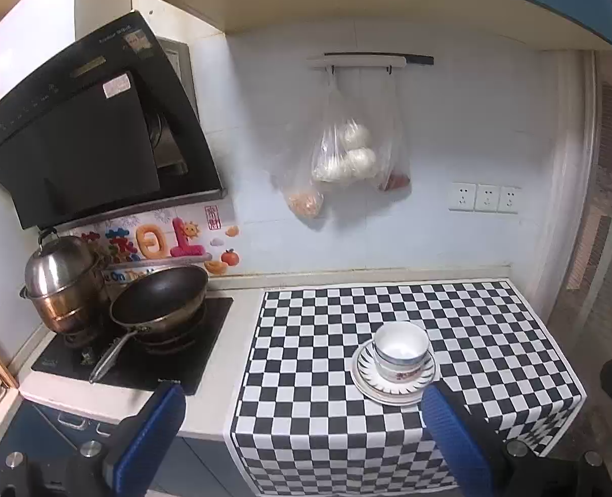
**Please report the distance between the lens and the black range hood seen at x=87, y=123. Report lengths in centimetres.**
Roughly 58.4 centimetres

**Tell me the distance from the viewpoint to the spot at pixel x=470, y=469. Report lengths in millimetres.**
Roughly 65 millimetres

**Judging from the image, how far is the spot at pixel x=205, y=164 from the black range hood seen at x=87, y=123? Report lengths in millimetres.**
Roughly 341 millimetres

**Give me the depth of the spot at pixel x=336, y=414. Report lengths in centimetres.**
Roughly 56.8 centimetres

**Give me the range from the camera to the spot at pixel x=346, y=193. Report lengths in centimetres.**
Roughly 89.2 centimetres

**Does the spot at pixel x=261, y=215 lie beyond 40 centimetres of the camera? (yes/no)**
Yes

